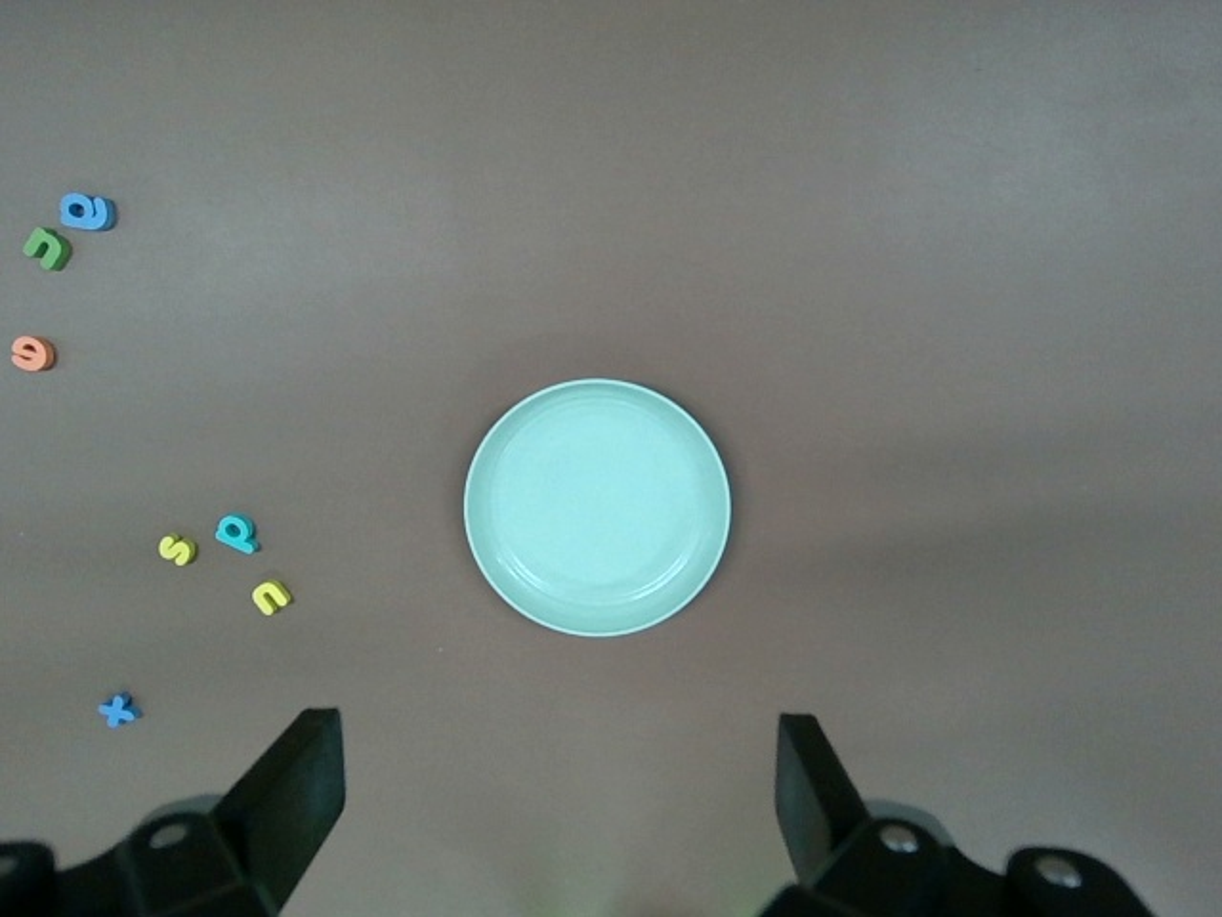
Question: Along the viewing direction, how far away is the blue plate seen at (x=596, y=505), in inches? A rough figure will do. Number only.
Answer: 22

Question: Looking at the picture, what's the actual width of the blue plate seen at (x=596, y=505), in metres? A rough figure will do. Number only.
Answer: 0.20

